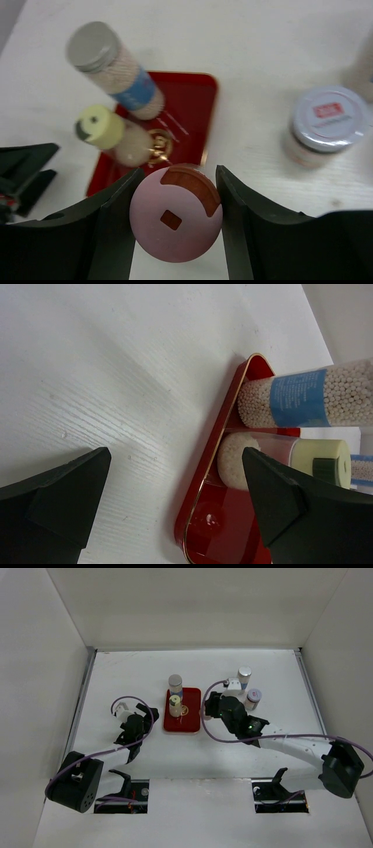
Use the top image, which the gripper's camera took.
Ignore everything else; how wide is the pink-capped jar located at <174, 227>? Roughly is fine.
around 4 cm
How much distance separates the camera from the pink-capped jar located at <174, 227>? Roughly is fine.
around 10 cm
